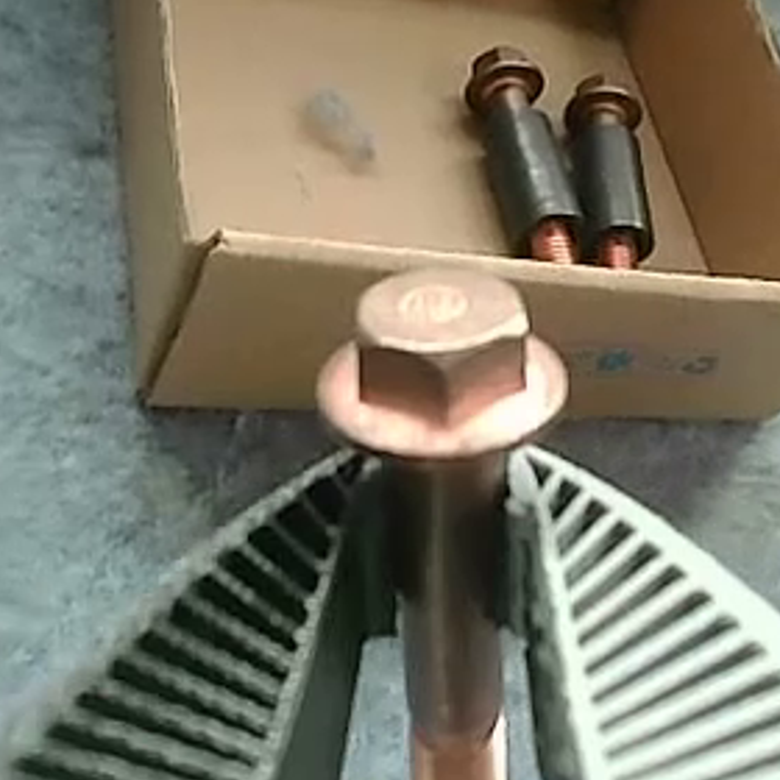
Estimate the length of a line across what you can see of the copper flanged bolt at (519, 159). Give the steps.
Physical size: about 1.8 cm
Edge pixels: (488, 169), (558, 148)
Size in pixels = sqrt((558 - 488)^2 + (169 - 148)^2) = 73 px
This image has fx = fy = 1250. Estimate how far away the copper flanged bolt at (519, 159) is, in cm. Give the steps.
Depth = focal length * physical size / size in pixels = 1250 * 1.8 / 73 = 30.8 cm
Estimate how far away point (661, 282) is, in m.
0.24
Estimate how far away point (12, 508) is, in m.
0.22
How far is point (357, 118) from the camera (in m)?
0.31
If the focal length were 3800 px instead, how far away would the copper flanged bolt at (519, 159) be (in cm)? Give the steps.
Depth = focal length * physical size / size in pixels = 3800 * 1.8 / 73 = 93.7 cm
